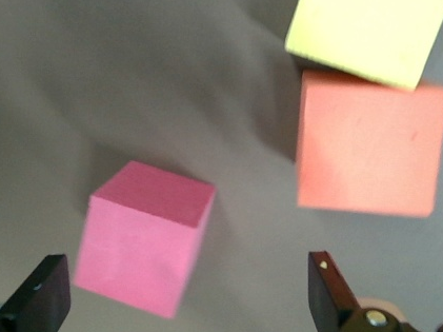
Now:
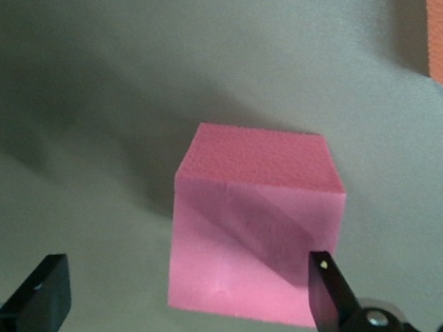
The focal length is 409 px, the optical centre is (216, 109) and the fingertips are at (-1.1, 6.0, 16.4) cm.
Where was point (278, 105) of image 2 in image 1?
[191, 161]
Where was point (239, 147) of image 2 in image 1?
[147, 183]
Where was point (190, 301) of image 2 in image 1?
[89, 283]
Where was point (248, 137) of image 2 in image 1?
[159, 178]
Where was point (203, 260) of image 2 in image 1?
[101, 256]
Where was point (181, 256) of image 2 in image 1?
[88, 251]
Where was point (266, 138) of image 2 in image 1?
[171, 181]
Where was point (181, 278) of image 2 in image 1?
[86, 266]
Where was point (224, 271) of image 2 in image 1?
[114, 266]
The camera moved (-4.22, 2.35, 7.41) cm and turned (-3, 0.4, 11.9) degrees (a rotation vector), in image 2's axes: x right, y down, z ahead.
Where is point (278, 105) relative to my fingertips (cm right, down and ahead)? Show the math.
In image 1: (191, 161)
Lens distortion: small
Corrected for the turn = (191, 161) rotated by (3, -0.4, -11.9) degrees = (197, 144)
Parallax in x = 197 − 278 = -81 px
Pixels from centre = 197 − 216 = -19 px
Depth = (focal length × move right − pixels from centre × move ahead) / parallax = (409 × (-4.22) − (-19) × 7.41) / (-81) = (-1725.98 − (-140.79)) / (-81) = -1585.19 / (-81) = 19.6 cm
Right of the camera = (x − centre x) × depth / focal length = (278 − 216) × 19.6 / 409 = 3.0 cm
Down from the camera = (y − centre y) × depth / focal length = (105 − 109) × 19.6 / 409 = -0.2 cm
From the fingertips = (right, down, depth) − fingertips = (3.0, -0.2, 19.6) − (-1.1, 6.0, 16.4) = (4.1, -6.2, 3.2) cm
Between the fingers? no
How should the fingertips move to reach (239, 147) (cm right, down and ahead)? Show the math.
In image 1: (147, 183)
Lens distortion: small
Corrected for the turn = (147, 183) rotated by (3, -0.4, -11.9) degrees = (159, 174)
Parallax in x = 159 − 239 = -80 px
Pixels from centre = 159 − 216 = -57 px
Depth = (focal length × move right − pixels from centre × move ahead) / parallax = (409 × (-4.22) − (-57) × 7.41) / (-80) = (-1725.98 − (-422.37)) / (-80) = -1303.61 / (-80) = 16.3 cm
Right of the camera = (x − centre x) × depth / focal length = (239 − 216) × 16.3 / 409 = 0.9 cm
Down from the camera = (y − centre y) × depth / focal length = (147 − 109) × 16.3 / 409 = 1.5 cm
From the fingertips = (right, down, depth) − fingertips = (0.9, 1.5, 16.3) − (-1.1, 6.0, 16.4) = (2.0, -4.5, -0.1) cm
Between the fingers? no
